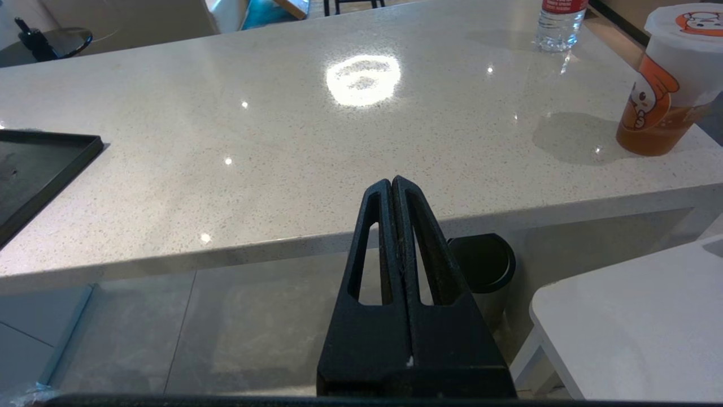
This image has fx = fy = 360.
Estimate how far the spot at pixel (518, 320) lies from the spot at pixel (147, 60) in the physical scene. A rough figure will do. 1100 millimeters
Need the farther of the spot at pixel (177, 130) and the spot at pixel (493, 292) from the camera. the spot at pixel (493, 292)
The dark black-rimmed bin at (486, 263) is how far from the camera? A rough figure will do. 918 millimeters
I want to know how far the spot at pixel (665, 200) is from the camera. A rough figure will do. 406 millimeters
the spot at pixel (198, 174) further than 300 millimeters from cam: yes
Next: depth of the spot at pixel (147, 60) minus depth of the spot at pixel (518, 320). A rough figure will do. -259 millimeters
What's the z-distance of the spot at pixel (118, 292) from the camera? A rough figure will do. 1328 millimeters
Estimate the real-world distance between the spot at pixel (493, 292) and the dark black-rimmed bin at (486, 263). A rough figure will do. 77 millimeters
